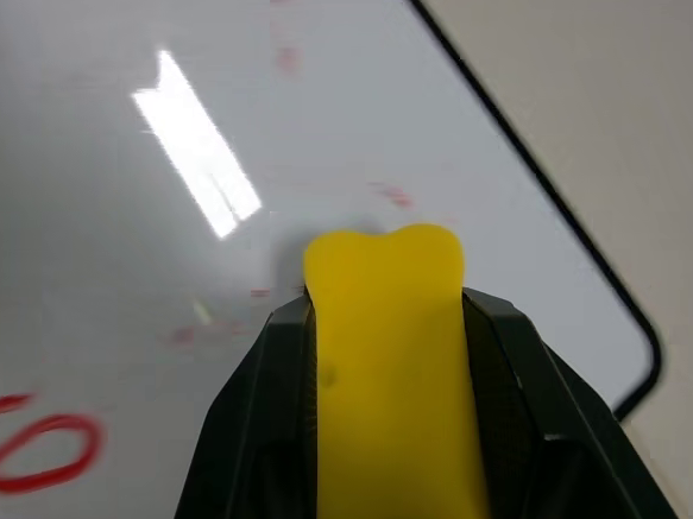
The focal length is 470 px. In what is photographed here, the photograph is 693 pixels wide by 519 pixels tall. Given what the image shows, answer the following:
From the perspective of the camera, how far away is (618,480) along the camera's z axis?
0.06 m

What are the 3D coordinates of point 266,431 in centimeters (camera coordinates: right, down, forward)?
(-1.1, 2.3, 6.1)

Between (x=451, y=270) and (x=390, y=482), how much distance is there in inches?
1.69

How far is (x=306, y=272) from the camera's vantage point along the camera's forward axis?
97 millimetres

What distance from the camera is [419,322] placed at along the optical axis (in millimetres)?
91

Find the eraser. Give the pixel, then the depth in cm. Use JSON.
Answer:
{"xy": [392, 377], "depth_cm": 8.6}

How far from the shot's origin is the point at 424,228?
102 millimetres

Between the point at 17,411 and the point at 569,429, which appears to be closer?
the point at 569,429

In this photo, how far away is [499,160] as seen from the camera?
0.410ft

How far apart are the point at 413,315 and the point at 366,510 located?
3.6 cm

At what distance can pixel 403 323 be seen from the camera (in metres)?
0.09

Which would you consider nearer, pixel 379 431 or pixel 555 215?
pixel 379 431

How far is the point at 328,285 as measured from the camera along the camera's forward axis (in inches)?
3.76

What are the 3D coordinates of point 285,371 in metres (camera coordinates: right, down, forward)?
(-0.009, 0.017, 0.070)

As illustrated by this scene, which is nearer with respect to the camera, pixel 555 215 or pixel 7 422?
pixel 7 422

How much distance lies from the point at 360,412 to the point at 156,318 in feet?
0.17

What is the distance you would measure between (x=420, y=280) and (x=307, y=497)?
0.05 metres

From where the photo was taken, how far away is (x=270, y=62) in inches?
4.73
